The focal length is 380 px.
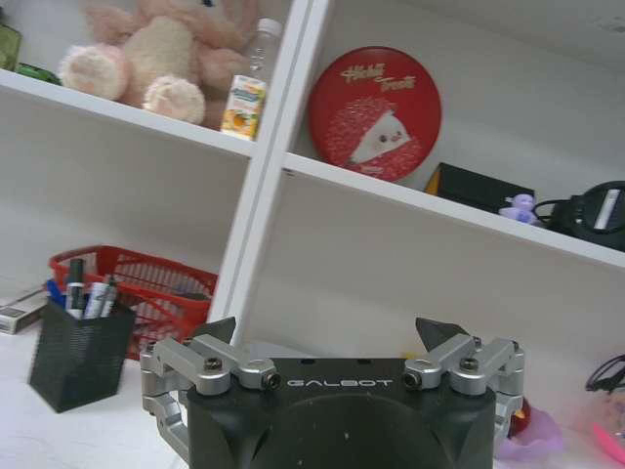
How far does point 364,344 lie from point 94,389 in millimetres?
449

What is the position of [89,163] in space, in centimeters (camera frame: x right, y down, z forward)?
(-38.2, -12.9, 65.6)

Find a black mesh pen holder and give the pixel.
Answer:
[81,357]

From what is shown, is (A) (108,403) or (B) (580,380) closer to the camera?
(A) (108,403)

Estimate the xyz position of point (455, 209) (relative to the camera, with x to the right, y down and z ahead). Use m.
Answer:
(0.175, -0.034, 0.456)

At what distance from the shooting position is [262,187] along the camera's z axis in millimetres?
446

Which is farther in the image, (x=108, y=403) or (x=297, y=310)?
(x=297, y=310)

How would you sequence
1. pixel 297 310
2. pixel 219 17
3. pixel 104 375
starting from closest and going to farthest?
1. pixel 104 375
2. pixel 219 17
3. pixel 297 310

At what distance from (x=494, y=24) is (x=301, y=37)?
15.42 inches

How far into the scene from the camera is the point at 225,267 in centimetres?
45.3

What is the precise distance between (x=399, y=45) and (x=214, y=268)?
0.50m

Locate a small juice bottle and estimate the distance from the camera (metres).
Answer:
(247,87), 0.466 metres

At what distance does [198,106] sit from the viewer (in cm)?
48.0

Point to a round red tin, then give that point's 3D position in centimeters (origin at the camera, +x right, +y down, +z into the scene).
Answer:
(375, 111), at (10.2, -19.4, 58.7)

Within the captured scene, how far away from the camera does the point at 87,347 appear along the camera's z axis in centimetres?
40.4

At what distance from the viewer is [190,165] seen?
66.1 cm

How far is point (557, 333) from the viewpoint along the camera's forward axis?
2.357 feet

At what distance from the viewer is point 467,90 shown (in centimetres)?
65.5

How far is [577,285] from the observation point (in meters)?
0.71

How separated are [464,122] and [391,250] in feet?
0.84
